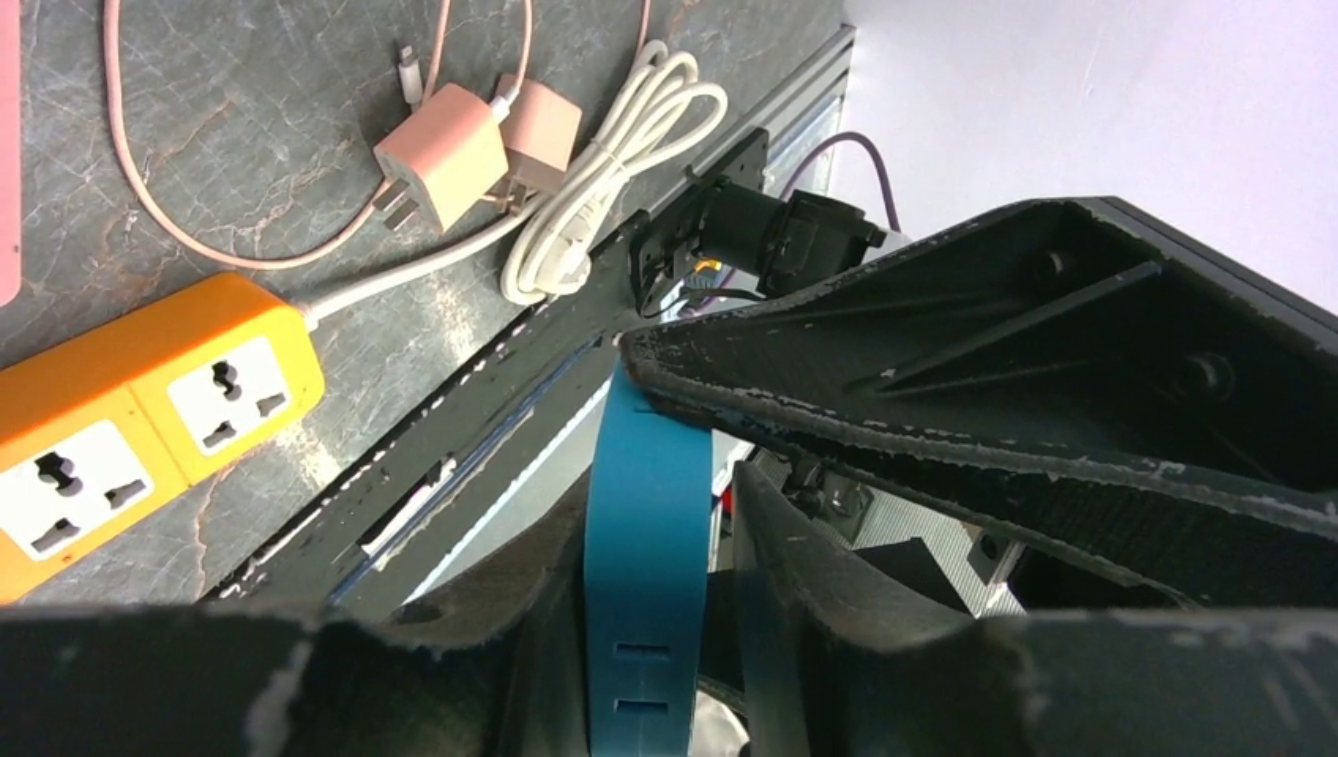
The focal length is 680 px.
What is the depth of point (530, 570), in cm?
8.5
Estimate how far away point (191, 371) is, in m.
0.212
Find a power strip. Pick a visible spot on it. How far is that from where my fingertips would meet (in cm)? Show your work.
Where the fingertips would meet: pixel (671, 466), depth ≈ 14.9 cm
Power strip: pixel (145, 401), depth ≈ 20.3 cm
Forward = object depth - fingertip depth = 20.3 - 14.9 = 5.4 cm
Right of the fingertips ≈ -15.9 cm
Down from the fingertips ≈ -1.2 cm
Distance = √(forward² + right² + down²) = √(5.4² + (-15.9)² + (-1.2)²) = 16.8 cm
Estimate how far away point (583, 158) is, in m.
0.377
